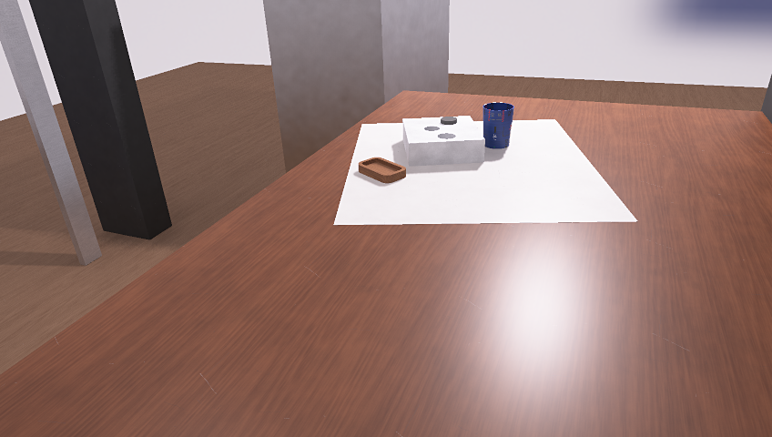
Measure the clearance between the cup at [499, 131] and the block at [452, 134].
1.6cm
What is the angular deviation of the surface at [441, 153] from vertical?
0°
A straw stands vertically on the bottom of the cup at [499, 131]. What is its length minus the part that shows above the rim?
7.7cm
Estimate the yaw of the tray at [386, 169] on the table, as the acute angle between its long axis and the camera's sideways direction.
50°
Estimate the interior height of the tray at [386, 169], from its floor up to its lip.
0.8cm
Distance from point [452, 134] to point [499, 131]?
10.1cm
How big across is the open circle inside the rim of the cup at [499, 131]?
5.8cm
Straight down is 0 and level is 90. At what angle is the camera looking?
63°
